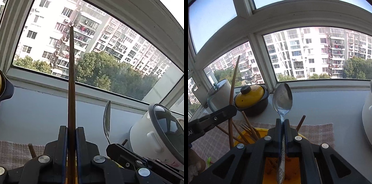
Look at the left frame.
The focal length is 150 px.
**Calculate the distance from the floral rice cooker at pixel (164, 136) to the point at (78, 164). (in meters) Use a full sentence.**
The floral rice cooker at pixel (164, 136) and the point at (78, 164) are 0.342 m apart.

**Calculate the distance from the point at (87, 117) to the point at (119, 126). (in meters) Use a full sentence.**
The point at (87, 117) and the point at (119, 126) are 0.142 m apart.

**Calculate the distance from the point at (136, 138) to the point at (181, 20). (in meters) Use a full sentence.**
The point at (136, 138) and the point at (181, 20) are 0.535 m apart.

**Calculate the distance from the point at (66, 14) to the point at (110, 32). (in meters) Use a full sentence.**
The point at (66, 14) and the point at (110, 32) are 0.158 m apart.

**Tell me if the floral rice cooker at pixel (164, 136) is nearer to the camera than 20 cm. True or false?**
false

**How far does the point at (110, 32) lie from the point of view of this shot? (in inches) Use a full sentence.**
The distance between the lens and the point at (110, 32) is 17.9 in.

